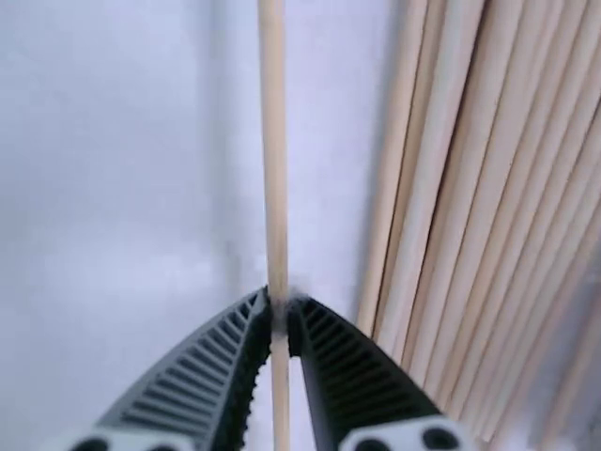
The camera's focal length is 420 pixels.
Prompt: how far is it the surface at (x=339, y=275) to the surface at (x=378, y=40)
Give it in mm.
Response: 75 mm

Prompt: Could you figure out which of the surface at (x=378, y=40) and the surface at (x=175, y=233) is farther away?
Response: the surface at (x=175, y=233)

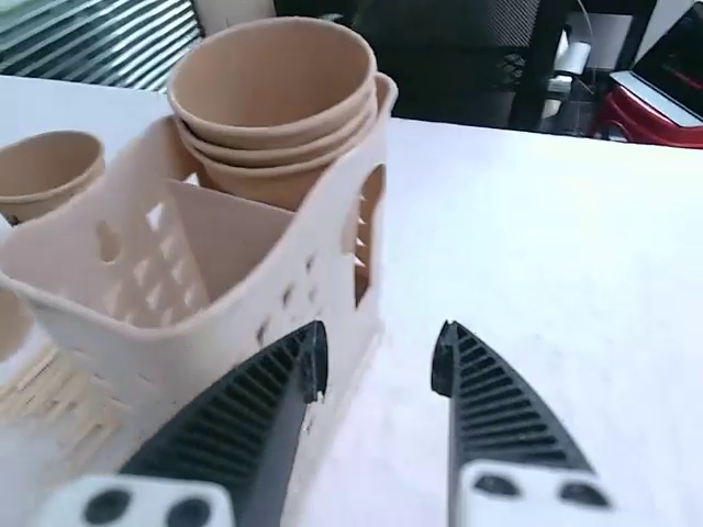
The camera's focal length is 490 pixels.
Prompt: how far is it the surface at (x=658, y=172) to the surface at (x=462, y=262)
Give it in mm.
Response: 192 mm

Prompt: Could you figure out which of the surface at (x=158, y=271) and the surface at (x=120, y=105) is farther away?
Response: the surface at (x=120, y=105)

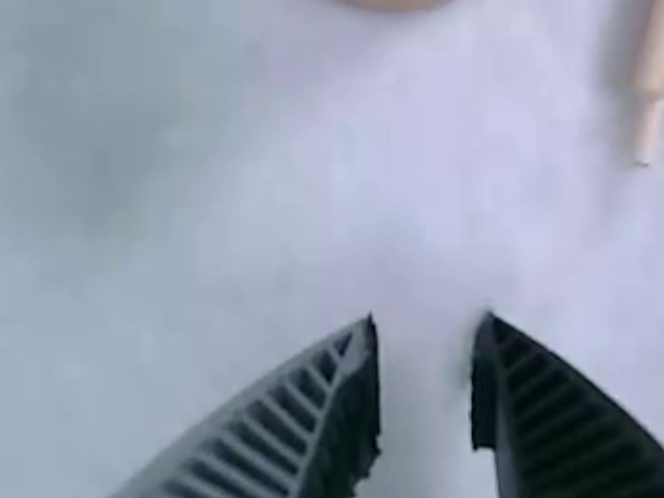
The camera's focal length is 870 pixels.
Prompt: how far is it the surface at (x=214, y=429) to the surface at (x=276, y=143)
Give it in mm.
Response: 66 mm

Prompt: Could you figure out which of the surface at (x=258, y=277) and the surface at (x=214, y=429) is farther away?
Response: the surface at (x=258, y=277)

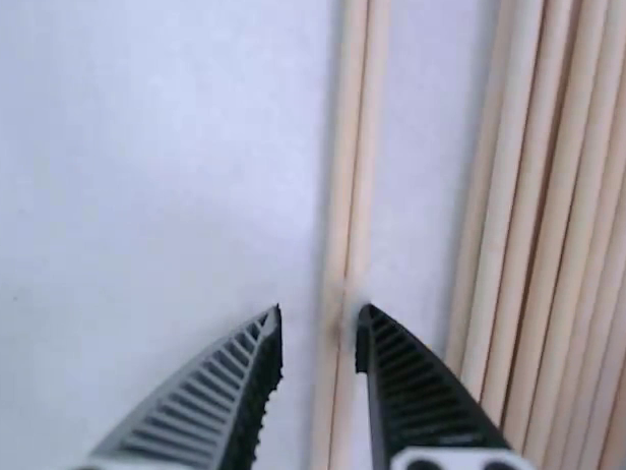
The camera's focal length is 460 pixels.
Prompt: how far is it the surface at (x=149, y=333) to the surface at (x=106, y=169)
Give it in mm.
Response: 50 mm

